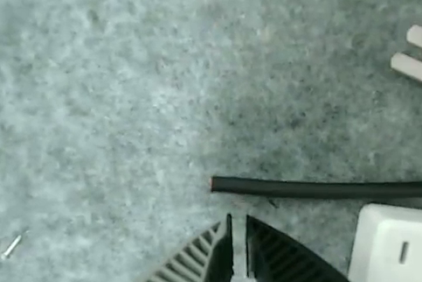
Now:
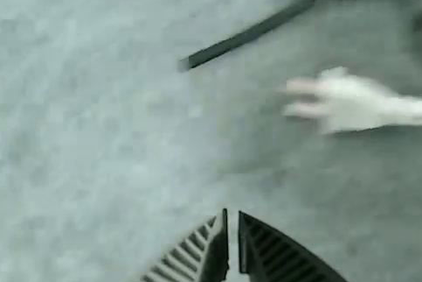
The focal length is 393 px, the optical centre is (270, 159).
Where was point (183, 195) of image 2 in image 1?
[217, 138]
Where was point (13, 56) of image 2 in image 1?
out of view
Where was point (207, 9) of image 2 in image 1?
out of view
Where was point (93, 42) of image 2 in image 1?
out of view
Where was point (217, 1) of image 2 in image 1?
out of view
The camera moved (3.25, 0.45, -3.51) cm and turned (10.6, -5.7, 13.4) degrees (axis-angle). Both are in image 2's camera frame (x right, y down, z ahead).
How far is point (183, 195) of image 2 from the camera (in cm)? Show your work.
Same point in image 1: (217, 138)
Lens distortion: small
Corrected for the turn = (217, 138) rotated by (-10.6, 5.7, -13.4) degrees = (261, 219)
Shift in x = 261 - 183 = 78 px
Pixels from centre = 261 - 270 = -9 px
Depth = (focal length × move right - pixels from centre × move ahead) / shift = (393 × 3.25 - (-9) × (-3.51)) / 78 = (1277.25 - 31.59) / 78 = 1245.66 / 78 = 16.0 cm
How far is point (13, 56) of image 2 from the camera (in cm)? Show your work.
Same point in image 1: out of view, so can't triangulate
Estimated depth ≈ 16.3 cm
